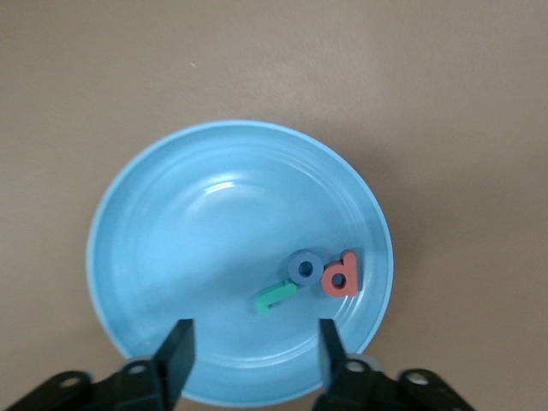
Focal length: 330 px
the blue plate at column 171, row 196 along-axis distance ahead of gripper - 65 millimeters.
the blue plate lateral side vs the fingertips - Left.
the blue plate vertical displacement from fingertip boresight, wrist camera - 65 millimeters up.
